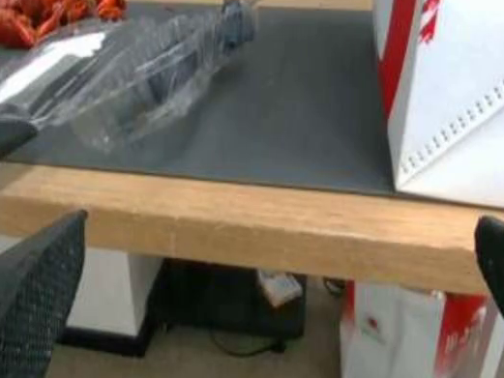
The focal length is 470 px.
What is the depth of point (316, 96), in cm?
39.7
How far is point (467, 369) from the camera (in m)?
1.065
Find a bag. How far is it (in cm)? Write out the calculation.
Location: (403, 337)
Opposite edges: (341, 348), (456, 367)
Apparent size = √((456 - 341)² + (367 - 348)²) = 117 px
Actual size ≈ 25.6 cm
Depth = focal length × actual size / apparent size = 470 × 25.6 / 117 = 102.8 cm
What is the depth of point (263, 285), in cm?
133.5
